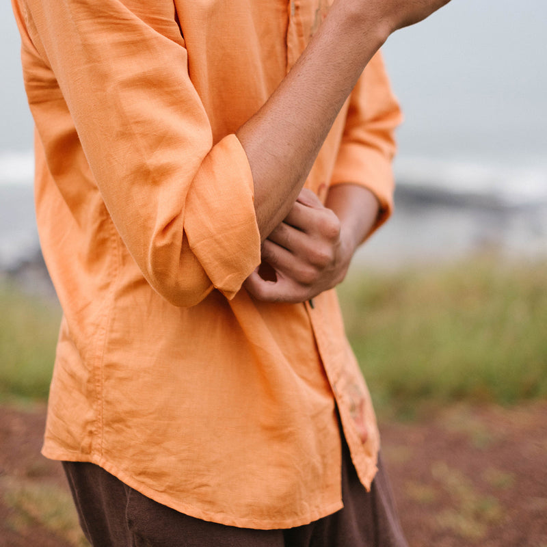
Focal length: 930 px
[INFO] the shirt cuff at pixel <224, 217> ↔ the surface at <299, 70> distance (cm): 19.3
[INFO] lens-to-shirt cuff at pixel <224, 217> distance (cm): 98.6
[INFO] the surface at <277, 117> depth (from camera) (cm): 102.1
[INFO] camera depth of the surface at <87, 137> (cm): 99.5
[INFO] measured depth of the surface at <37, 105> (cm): 112.3
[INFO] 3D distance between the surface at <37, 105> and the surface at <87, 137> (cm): 16.5
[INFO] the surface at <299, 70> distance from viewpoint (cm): 103.9
